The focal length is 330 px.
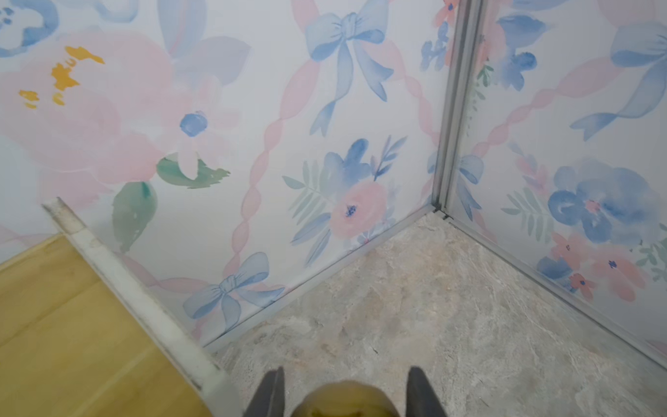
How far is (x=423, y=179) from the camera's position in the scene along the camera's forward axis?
0.734m

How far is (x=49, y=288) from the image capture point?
0.694ft

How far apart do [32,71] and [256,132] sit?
0.733 feet

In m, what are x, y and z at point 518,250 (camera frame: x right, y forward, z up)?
(0.392, 0.684, -0.084)

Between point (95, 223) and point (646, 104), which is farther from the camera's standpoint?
point (646, 104)

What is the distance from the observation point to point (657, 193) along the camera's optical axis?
1.474 ft

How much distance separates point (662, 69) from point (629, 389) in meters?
0.401

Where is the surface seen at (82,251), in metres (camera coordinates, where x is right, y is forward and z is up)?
(-0.147, 0.196, -0.023)

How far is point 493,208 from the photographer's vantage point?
69.4 cm

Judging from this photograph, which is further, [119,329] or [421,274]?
[421,274]

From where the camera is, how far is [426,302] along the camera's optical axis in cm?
57.4

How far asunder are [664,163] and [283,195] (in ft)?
1.762

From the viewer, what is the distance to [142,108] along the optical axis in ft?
1.166

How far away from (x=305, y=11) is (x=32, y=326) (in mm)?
390

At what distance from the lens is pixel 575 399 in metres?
0.447

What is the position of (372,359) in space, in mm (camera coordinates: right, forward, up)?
(61, 509, -218)

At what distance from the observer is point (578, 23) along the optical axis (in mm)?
448

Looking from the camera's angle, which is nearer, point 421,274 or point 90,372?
point 90,372

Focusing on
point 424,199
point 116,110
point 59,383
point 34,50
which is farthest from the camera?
point 424,199

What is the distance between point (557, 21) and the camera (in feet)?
1.526

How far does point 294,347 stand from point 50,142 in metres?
0.401

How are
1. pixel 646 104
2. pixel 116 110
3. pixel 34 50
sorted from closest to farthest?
pixel 34 50
pixel 116 110
pixel 646 104

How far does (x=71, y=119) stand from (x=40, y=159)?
0.047 meters
